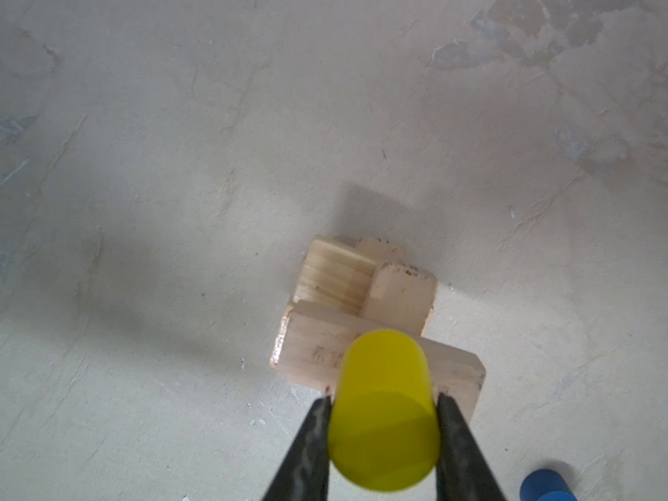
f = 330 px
> Give me the width of the yellow cylinder, please. Reply in plain English.
Probably around 2.6 cm.
